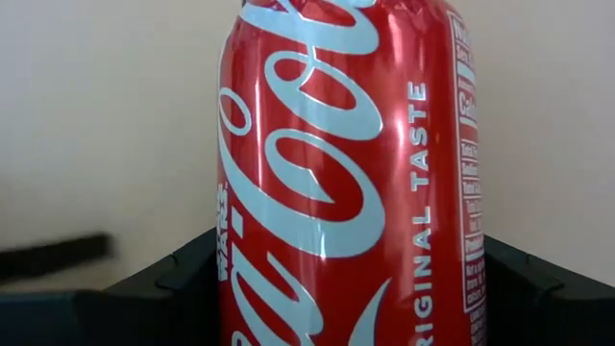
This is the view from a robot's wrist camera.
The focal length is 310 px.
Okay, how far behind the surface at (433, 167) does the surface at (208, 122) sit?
7.0 cm
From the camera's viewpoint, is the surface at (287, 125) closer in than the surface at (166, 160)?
yes
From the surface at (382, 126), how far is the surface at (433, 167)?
1.4 cm
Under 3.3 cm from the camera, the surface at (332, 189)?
no
